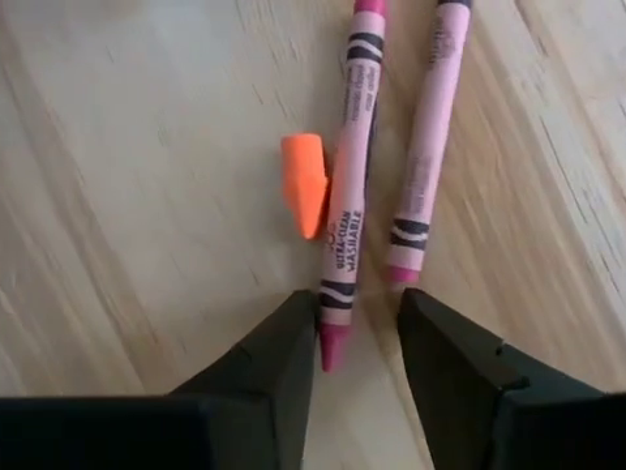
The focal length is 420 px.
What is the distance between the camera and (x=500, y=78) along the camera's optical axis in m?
0.098

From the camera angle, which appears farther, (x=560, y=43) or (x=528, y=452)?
(x=560, y=43)

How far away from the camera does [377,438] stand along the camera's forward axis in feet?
0.330

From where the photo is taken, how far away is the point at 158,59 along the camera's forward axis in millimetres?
98

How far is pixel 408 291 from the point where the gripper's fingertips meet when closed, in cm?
1.5

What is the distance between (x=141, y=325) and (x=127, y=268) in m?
0.014

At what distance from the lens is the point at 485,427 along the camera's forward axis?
0.062 metres

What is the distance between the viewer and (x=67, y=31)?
0.322 feet

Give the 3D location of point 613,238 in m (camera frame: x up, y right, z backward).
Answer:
(-0.001, 0.072, -0.099)

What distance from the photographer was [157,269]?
9.9 centimetres

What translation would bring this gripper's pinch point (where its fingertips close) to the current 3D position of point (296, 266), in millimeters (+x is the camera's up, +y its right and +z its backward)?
(11, -17, 10)

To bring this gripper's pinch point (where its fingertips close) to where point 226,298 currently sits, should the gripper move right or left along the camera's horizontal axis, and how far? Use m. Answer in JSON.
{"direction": "left", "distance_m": 0.033}

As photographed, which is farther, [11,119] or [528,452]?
[11,119]

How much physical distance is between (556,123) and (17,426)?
11.2 centimetres

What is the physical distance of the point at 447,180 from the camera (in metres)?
0.099

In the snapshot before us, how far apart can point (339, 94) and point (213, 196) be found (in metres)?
0.038

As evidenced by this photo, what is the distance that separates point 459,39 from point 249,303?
0.256 ft

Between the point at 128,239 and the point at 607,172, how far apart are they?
0.115 meters

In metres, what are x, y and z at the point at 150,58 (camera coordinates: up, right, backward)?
(0.041, -0.038, -0.098)

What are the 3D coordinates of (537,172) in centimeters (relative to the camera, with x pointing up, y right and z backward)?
(1.5, 5.4, -9.9)

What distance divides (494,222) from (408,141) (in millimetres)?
28

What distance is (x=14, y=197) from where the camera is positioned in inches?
3.90

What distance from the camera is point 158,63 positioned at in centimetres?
9.8

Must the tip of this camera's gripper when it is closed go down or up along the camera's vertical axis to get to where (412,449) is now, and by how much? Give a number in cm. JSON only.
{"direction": "down", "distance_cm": 3.3}
